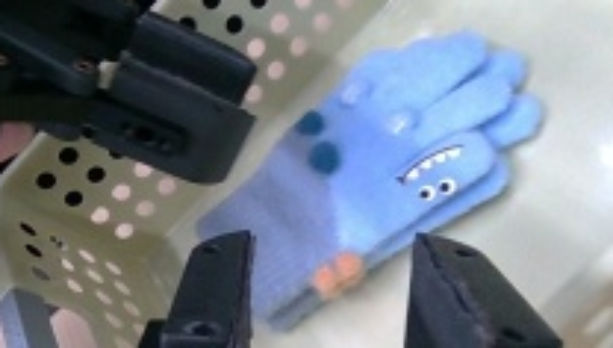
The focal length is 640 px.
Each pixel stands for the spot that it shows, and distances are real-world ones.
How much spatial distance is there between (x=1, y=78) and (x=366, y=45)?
7.78 inches

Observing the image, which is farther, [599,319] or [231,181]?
[231,181]

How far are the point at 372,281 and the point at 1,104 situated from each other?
146 millimetres

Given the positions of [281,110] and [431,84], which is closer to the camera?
[431,84]

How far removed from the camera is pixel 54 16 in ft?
0.652

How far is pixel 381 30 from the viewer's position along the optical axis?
1.020 feet

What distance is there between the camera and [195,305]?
3.08 inches

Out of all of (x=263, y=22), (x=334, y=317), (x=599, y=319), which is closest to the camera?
(x=599, y=319)

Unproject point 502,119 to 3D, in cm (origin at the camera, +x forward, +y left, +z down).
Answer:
(23.7, -7.0, -1.9)

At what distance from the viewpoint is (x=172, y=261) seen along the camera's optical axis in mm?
307

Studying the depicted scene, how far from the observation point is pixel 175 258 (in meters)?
0.307

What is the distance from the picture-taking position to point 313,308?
244 millimetres

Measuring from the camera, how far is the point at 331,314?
0.799ft

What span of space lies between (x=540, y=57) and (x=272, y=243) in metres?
0.124

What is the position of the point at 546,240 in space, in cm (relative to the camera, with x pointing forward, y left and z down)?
(21.5, -7.9, 2.2)

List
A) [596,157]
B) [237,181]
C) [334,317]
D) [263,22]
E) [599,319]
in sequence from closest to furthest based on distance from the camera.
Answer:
[599,319], [596,157], [334,317], [263,22], [237,181]

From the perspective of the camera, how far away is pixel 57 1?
0.648 feet

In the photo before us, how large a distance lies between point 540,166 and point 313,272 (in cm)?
8.7

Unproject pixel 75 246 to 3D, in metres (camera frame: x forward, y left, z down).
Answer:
(0.278, 0.103, 0.032)

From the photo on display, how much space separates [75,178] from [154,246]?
55mm

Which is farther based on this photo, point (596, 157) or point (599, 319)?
point (596, 157)

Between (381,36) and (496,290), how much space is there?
0.781 feet

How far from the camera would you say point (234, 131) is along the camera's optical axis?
17.7 cm
